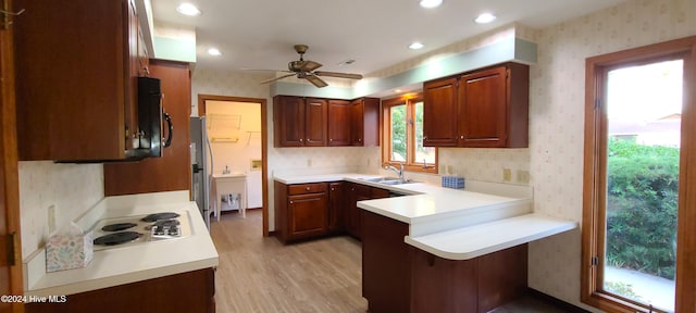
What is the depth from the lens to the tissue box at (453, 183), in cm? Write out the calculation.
Edge pixels: (441, 181), (465, 183)
Physical size across the line of sight ≈ 25.3 cm
Size in pixels = √((465 − 441)² + (183 − 181)²) = 24 px
Focal length ≈ 330 px
Depth = focal length × physical size / size in pixels = 330 × 25.3 / 24 = 347.9 cm
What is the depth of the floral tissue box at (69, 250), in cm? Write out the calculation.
Edge pixels: (44, 252), (93, 252)
Physical size across the line of sight ≈ 20.0 cm
Size in pixels = 93 − 44 = 49 px
Depth = focal length × physical size / size in pixels = 330 × 20.0 / 49 = 134.7 cm
